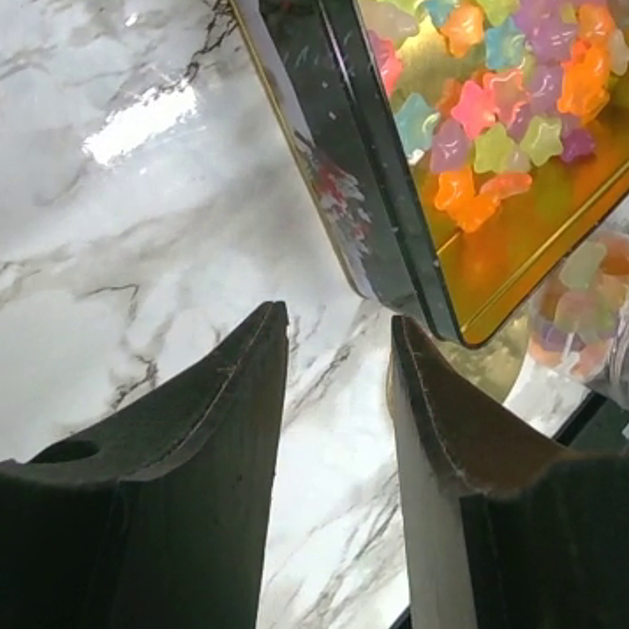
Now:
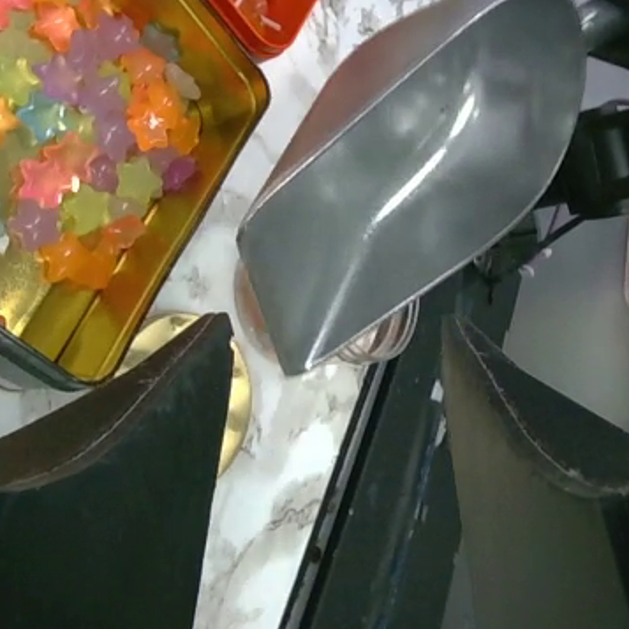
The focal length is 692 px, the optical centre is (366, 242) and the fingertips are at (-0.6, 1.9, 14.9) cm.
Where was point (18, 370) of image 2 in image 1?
[402, 277]
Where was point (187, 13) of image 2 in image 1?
out of view
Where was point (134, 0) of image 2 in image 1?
out of view
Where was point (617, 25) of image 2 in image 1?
out of view
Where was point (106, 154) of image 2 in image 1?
[530, 102]
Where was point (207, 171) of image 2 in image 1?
[601, 160]
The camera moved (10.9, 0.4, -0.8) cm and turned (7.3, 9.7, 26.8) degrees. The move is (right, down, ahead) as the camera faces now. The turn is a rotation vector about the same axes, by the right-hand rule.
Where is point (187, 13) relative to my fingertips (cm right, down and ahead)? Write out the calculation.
Match in image 1: out of view, so can't triangulate
Depth: about 31.5 cm
Right of the camera = (x - centre x) * depth / focal length = (187 - 366) * 31.5 / 692 = -8.1 cm
Down from the camera = (y - centre y) * depth / focal length = (13 - 242) * 31.5 / 692 = -10.4 cm
From the fingertips = (right, down, depth) - fingertips = (-8.1, -10.4, 31.5) - (-0.6, 1.9, 14.9) = (-7.5, -12.3, 16.6) cm
Is that point where the fingertips would close? no
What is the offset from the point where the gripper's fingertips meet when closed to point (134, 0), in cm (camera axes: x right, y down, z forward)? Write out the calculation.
Match in image 1: out of view, so can't triangulate
Depth: about 32.0 cm
Right of the camera = (x - centre x) * depth / focal length = (134 - 366) * 32.0 / 692 = -10.7 cm
Down from the camera = (y - centre y) * depth / focal length = (0 - 242) * 32.0 / 692 = -11.2 cm
From the fingertips = (right, down, depth) - fingertips = (-10.7, -11.2, 32.0) - (-0.6, 1.9, 14.9) = (-10.1, -13.1, 17.1) cm
Is that point where the fingertips would close? no
